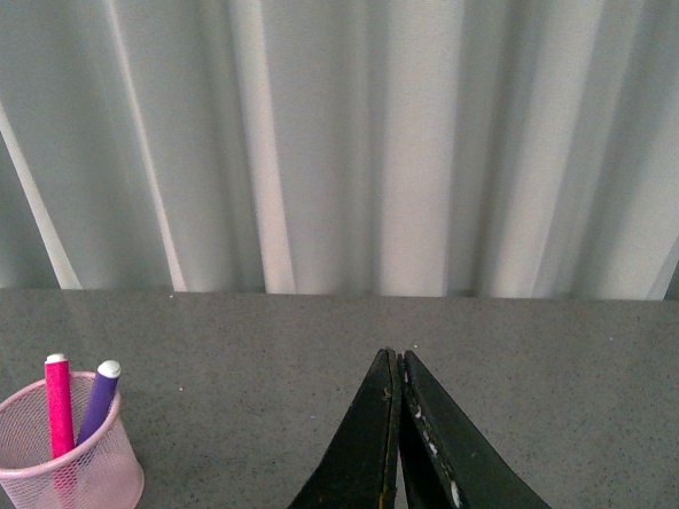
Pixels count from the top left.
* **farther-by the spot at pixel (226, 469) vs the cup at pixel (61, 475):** 4 inches
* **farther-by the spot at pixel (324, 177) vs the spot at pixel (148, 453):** 6 inches
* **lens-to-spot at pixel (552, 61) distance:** 19 inches
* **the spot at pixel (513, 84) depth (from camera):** 20 inches
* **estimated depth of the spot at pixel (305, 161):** 21 inches
